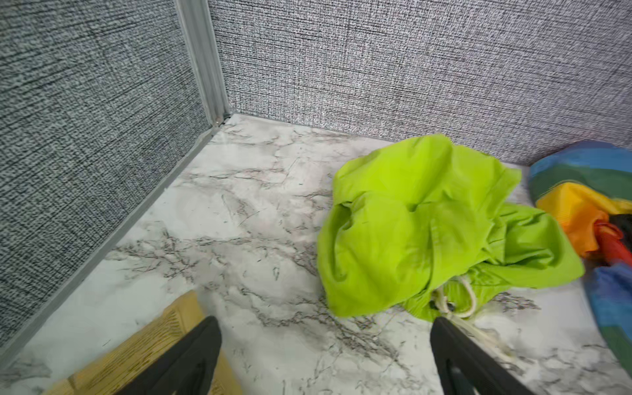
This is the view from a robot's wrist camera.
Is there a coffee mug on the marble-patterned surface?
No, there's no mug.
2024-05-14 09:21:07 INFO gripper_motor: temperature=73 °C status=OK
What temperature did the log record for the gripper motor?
73 °C
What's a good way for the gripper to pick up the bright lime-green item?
Pinch a raised fold of the fabric gently and lift slowly, keeping clear of the loose cord.
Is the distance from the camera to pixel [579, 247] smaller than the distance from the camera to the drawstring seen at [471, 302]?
no
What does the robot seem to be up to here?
It seems to be getting ready to pick up or move soft fabric items on a marbled surface.
